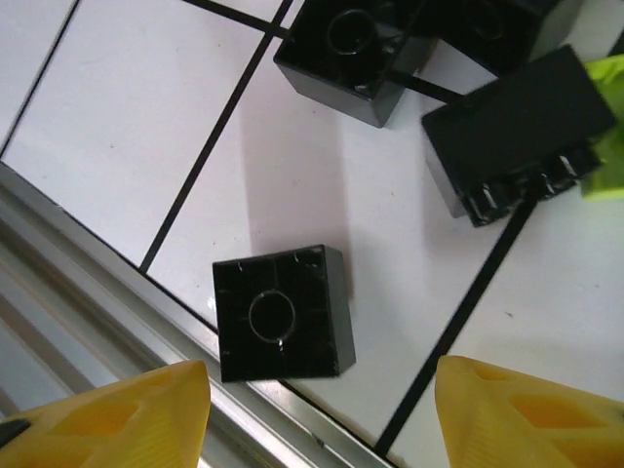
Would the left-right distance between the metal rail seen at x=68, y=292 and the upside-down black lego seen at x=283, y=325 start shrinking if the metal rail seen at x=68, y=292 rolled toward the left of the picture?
No.
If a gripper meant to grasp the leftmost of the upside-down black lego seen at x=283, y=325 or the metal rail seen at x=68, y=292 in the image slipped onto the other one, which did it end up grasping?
The upside-down black lego.
